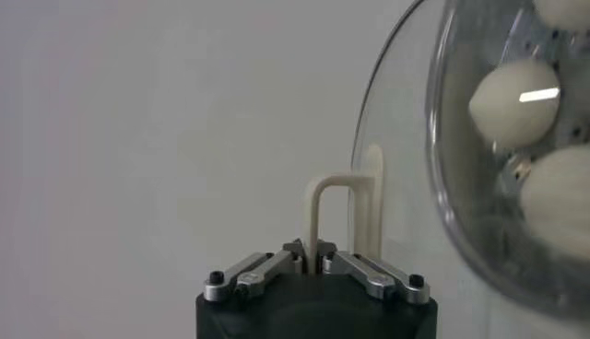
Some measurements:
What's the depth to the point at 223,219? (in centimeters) 55.3
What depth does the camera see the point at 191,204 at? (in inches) 21.8
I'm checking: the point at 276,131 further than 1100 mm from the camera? no
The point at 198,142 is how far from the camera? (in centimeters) 55.1
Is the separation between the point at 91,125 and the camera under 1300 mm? yes
